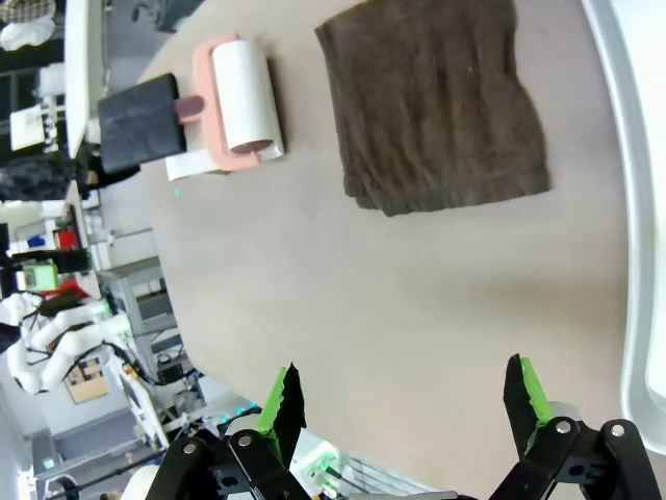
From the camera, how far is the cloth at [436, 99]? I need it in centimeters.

~22.5 centimeters.

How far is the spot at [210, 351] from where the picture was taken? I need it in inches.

~25.1 inches.

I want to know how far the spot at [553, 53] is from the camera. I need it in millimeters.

~169 millimeters.

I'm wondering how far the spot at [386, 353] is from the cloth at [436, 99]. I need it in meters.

~0.217 meters.

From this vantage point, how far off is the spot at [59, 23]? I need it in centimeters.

~302.5 centimeters.

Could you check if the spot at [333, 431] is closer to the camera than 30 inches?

Yes.

